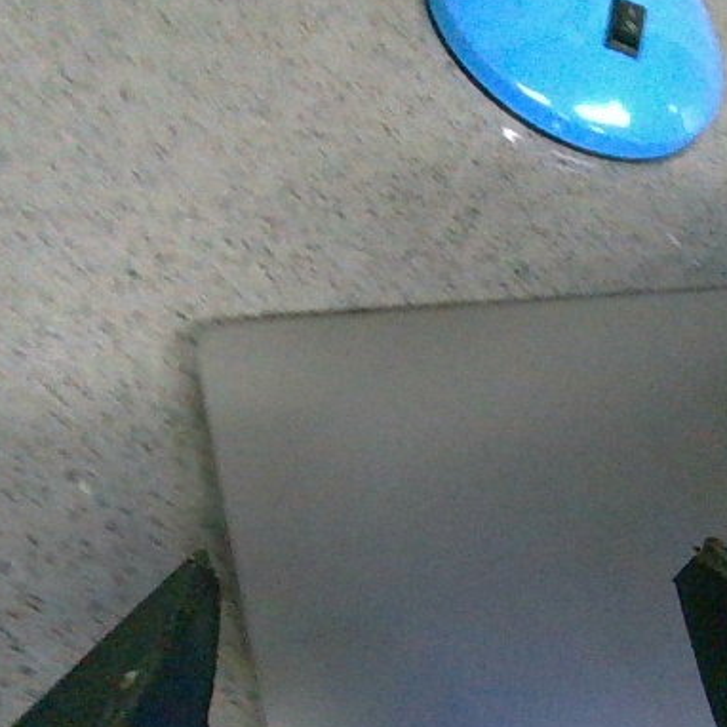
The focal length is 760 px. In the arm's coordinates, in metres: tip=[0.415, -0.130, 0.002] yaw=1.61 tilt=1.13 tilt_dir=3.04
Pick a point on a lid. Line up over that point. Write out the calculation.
Lid: at (558, 40)
Going straight down, the gripper lands at: (305, 707)
Error right in the picture ≈ 0.073 m
Error up in the picture ≈ 0.233 m
Picture right, in the arm's axes = (cos(yaw), sin(yaw)) = (cos(1.61), sin(1.61)) = (-0.039, 0.999)
Picture up, in the arm's axes = (-sin(yaw), cos(yaw)) = (-0.999, -0.039)
Move = error right · picture right + error up · picture up = 0.073 · (-0.039, 0.999) + 0.233 · (-0.999, -0.039) = (-0.236, 0.064) m
Target = tip + move = (0.415, -0.130) + (-0.236, 0.064) = (0.179, -0.066) m
Length of the move = √((-0.236)² + 0.064²) = 0.245 m
Lined up to begin with (within 0.02 m)? 0.245 ≥ 0.02, so no
